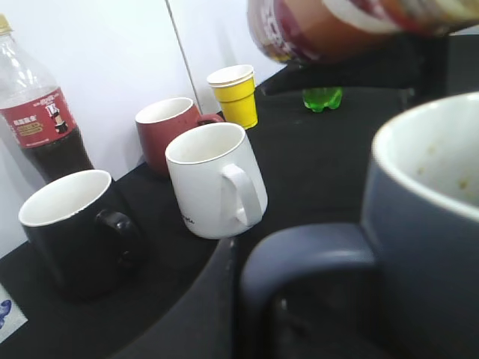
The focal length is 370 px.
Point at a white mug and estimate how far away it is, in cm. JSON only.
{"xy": [213, 179], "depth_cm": 32.8}
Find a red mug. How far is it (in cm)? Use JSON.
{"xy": [168, 131], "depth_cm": 45.4}
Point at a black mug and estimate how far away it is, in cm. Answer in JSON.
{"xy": [71, 228], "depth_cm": 29.9}
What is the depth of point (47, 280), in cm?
36.3
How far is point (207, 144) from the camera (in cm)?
39.2
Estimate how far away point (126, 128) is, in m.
0.528
